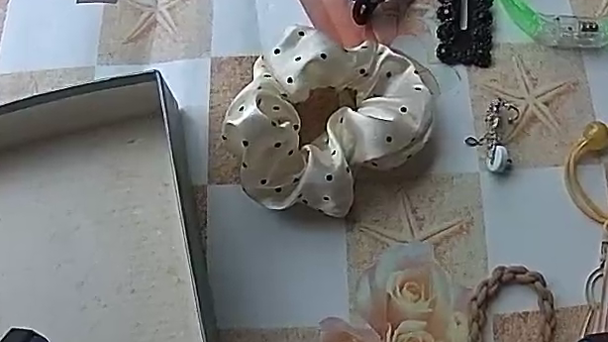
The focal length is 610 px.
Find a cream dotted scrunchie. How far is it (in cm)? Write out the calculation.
Location: (386, 128)
Edge pixels: (261, 56), (365, 164)
Size in pixels = √((365 − 261)² + (164 − 56)²) = 150 px
Physical size ≈ 6.6 cm
Depth = focal length × physical size / size in pixels = 610 × 6.6 / 150 = 26.8 cm
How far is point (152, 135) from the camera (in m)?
0.29
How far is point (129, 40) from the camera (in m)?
0.31
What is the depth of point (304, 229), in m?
0.28
